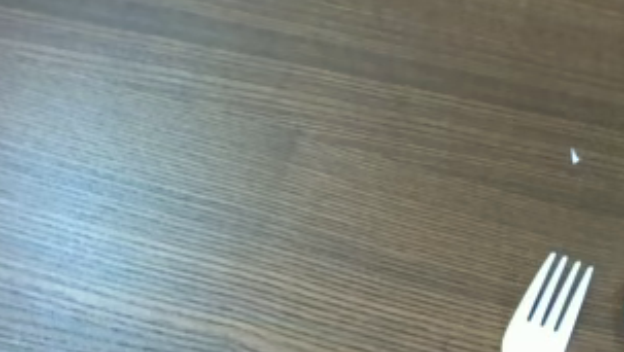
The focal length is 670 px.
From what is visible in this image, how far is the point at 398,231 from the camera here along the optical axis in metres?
0.297

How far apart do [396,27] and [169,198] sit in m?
0.132

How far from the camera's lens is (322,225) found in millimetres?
300

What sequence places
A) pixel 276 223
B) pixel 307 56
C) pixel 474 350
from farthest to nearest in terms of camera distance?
1. pixel 307 56
2. pixel 276 223
3. pixel 474 350

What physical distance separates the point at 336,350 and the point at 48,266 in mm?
123

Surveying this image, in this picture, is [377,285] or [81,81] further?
[81,81]

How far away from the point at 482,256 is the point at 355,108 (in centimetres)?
9.1

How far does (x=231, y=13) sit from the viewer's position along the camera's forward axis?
0.333m

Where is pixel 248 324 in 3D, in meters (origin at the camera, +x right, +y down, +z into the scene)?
(-0.025, 0.061, 0.290)

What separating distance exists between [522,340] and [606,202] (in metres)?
0.077

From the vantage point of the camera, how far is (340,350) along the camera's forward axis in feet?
0.932

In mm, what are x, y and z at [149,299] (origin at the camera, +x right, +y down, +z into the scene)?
(-64, 51, 295)

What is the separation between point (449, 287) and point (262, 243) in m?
0.083

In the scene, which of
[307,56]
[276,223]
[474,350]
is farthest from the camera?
[307,56]

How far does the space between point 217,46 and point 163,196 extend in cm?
7.5

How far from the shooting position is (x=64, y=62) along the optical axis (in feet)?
1.078

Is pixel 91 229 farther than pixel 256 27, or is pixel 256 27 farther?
pixel 256 27

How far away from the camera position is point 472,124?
0.310 m

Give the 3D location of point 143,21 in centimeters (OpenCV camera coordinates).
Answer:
(-7.7, -7.3, 33.3)

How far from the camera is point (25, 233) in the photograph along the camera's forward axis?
30.6 centimetres

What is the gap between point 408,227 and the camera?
0.975ft

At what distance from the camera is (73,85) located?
1.065 feet

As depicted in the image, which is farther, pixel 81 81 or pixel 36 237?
pixel 81 81
